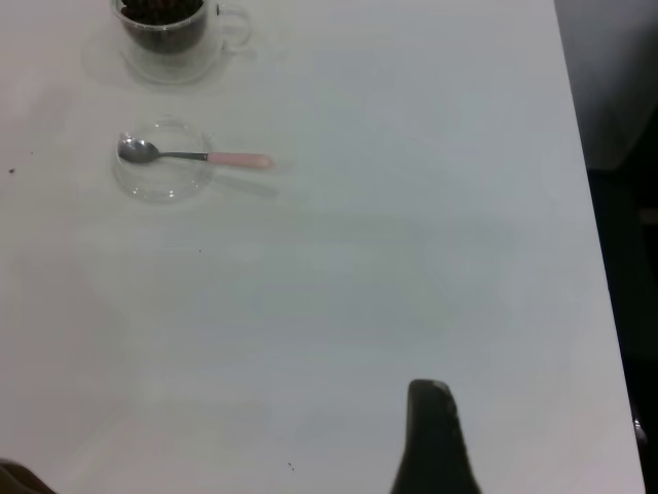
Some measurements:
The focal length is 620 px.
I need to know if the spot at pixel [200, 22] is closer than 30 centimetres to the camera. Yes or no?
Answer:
no
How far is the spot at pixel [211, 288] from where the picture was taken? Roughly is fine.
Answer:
51 centimetres
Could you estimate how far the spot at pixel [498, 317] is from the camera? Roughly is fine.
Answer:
51 centimetres
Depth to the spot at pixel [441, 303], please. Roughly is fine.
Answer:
51 centimetres
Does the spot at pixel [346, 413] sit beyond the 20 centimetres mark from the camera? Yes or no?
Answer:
yes
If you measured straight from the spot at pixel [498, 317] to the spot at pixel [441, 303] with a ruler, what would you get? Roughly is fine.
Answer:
5 centimetres
